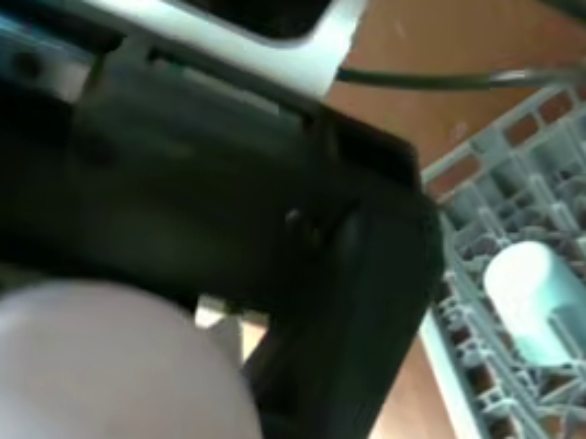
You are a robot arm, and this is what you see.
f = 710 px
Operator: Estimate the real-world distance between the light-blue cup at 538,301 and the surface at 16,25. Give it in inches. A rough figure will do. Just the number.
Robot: 19
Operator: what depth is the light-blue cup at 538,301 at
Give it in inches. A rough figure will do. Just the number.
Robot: 21
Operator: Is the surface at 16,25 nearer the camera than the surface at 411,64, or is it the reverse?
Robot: surface at 16,25
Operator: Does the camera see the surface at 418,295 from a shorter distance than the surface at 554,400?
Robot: Yep.
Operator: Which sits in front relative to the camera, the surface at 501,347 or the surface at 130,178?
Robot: surface at 130,178
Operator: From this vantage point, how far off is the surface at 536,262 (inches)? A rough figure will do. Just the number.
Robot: 21
